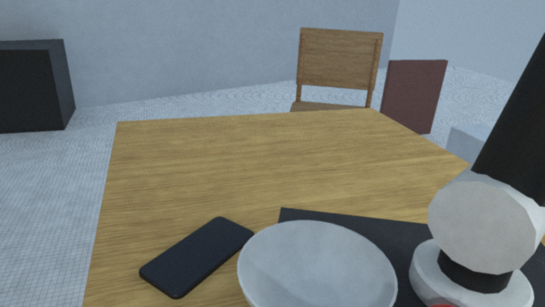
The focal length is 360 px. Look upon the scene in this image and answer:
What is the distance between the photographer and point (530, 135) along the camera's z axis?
33.9cm

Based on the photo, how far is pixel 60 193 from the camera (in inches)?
74.43

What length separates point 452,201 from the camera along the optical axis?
390mm

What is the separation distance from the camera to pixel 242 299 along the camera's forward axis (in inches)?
17.24

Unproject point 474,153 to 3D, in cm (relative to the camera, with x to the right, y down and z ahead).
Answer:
(100.9, 0.2, 181.5)

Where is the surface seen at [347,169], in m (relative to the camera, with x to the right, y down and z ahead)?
(0.158, 0.034, 0.768)

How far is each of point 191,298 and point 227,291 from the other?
4.4 cm

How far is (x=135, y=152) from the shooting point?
31.15 inches

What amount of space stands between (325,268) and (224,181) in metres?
0.287

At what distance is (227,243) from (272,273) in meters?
0.089

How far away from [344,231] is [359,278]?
0.061 m

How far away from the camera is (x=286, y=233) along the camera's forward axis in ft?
1.598

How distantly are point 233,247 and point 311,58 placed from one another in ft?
5.122

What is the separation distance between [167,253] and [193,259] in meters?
0.038

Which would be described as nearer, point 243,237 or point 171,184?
point 243,237

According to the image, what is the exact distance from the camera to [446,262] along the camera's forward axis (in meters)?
0.439

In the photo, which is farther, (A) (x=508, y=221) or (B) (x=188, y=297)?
(B) (x=188, y=297)

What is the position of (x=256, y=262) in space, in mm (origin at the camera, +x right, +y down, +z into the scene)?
(-19, 135, 452)

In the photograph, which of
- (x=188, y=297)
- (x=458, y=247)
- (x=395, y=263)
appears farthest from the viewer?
(x=395, y=263)

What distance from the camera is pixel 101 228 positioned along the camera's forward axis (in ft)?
1.794

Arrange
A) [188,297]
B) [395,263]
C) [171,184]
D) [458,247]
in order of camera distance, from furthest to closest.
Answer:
[171,184] > [395,263] > [188,297] > [458,247]

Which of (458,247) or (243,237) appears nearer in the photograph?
(458,247)

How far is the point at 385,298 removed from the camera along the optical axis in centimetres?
39.9
